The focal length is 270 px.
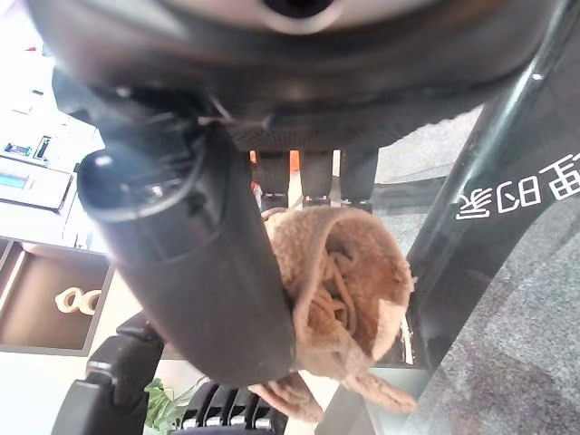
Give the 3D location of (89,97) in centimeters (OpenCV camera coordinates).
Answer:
(-3.7, -2.4, 5.0)

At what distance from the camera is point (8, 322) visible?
1195 millimetres

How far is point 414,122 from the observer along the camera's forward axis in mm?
61

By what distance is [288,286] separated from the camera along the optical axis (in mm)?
82

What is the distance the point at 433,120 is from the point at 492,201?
19.0cm

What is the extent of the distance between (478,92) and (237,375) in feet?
0.32

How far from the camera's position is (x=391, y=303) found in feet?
0.31

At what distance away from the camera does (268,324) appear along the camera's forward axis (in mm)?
78

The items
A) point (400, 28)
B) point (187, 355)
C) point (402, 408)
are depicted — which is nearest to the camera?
point (400, 28)

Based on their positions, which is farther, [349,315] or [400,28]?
[349,315]

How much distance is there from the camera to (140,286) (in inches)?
2.46

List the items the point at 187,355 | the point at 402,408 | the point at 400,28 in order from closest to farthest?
the point at 400,28
the point at 187,355
the point at 402,408

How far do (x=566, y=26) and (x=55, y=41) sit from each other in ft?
1.00

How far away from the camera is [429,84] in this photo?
52 mm

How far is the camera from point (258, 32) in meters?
0.04

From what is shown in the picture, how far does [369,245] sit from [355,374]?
1.74 inches

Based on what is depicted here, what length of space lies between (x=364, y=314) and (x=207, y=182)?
0.07m

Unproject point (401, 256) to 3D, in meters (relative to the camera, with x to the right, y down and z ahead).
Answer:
(0.039, 0.011, 0.096)

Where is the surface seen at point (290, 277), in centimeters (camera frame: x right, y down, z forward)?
(0.0, 1.6, 8.2)

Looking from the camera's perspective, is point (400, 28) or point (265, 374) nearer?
point (400, 28)

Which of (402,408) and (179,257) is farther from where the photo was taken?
(402,408)

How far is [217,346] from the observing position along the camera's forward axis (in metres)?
0.08
